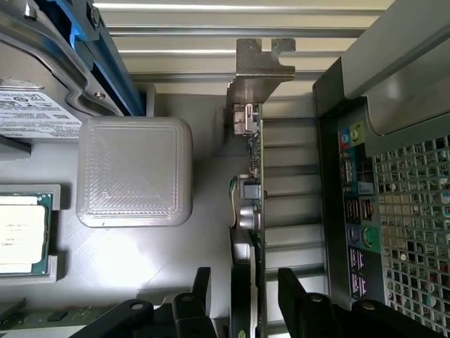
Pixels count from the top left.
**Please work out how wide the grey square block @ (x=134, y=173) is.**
1.1 inches.

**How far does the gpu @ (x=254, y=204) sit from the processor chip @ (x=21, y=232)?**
6.1 inches.

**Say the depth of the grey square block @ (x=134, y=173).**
2.6 inches.

